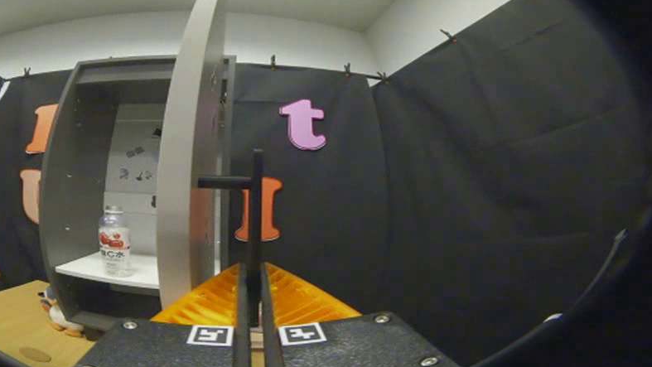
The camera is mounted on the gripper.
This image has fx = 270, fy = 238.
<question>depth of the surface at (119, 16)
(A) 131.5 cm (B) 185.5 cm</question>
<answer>A</answer>
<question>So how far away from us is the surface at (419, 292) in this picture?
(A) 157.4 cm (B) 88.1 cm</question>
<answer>B</answer>
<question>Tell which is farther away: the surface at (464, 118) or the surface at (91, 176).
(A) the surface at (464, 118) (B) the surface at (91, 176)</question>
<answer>A</answer>
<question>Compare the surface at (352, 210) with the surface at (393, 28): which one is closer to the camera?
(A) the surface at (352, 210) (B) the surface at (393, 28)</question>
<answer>A</answer>
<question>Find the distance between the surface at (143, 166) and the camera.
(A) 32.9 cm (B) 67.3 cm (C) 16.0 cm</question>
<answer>B</answer>
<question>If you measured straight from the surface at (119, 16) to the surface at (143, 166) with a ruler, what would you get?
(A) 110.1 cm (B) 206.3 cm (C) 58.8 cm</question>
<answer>B</answer>
